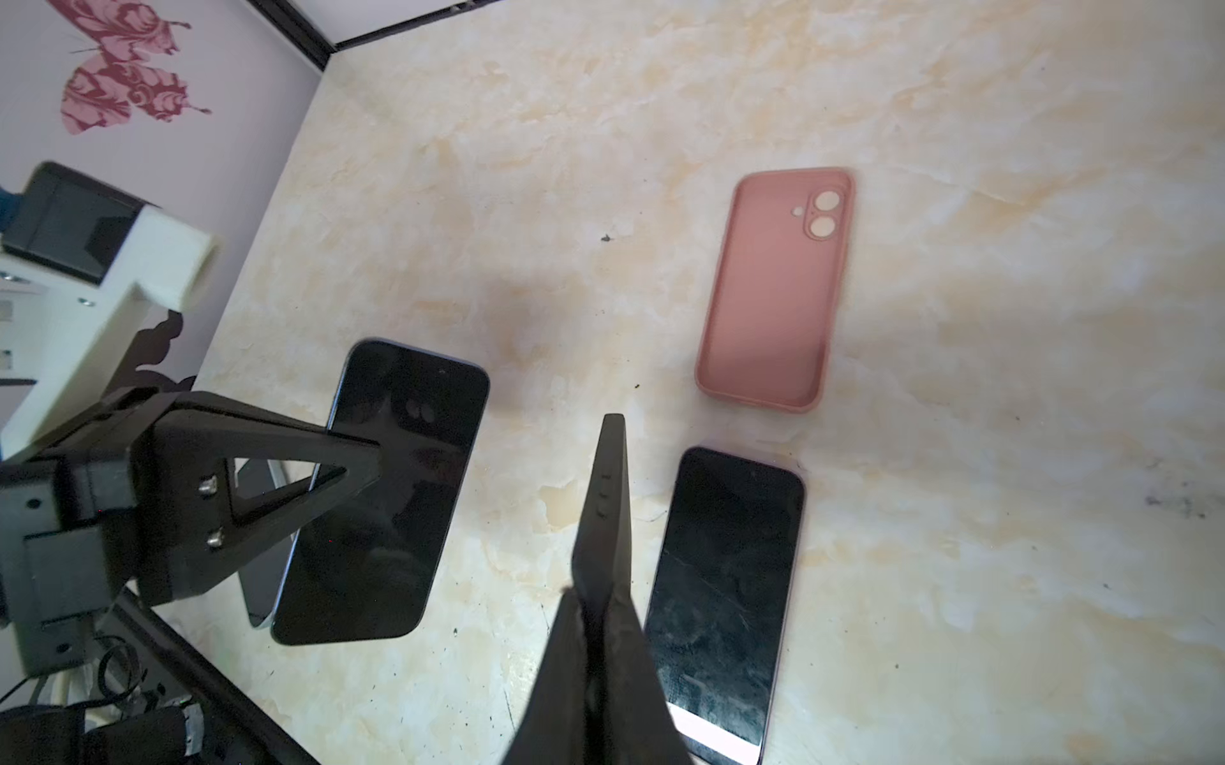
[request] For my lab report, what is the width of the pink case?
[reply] It's about 0.074 metres across.
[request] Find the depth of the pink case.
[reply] It's 0.267 metres away.
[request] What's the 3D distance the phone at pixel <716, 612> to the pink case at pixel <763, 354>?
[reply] It comes to 0.142 metres.
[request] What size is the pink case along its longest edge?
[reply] Around 0.154 metres long.
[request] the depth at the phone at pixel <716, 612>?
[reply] 0.233 metres from the camera.
